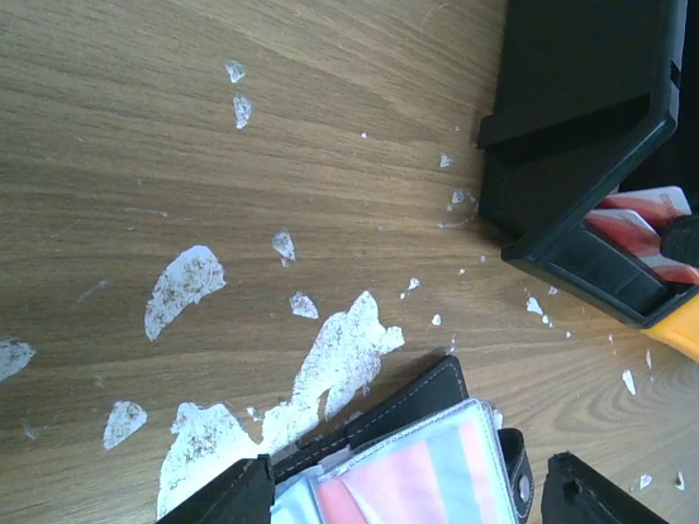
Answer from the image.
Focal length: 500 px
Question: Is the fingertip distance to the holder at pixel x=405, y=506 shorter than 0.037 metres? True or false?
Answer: False.

